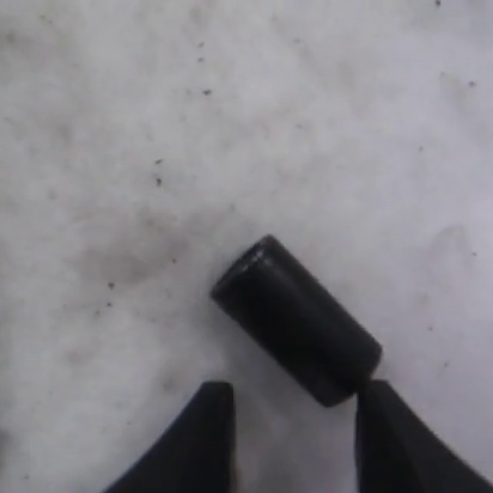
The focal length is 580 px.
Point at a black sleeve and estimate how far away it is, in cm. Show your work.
Pixel: (296, 318)
Edges: (269, 353), (329, 293)
Size in pixels = √((329 - 269)² + (353 - 293)²) = 85 px
Physical size ≈ 1.7 cm
Depth = focal length × physical size / size in pixels = 580 × 1.7 / 85 = 11.6 cm
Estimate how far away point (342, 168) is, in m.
0.127
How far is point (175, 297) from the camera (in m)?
0.124
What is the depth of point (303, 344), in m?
0.115
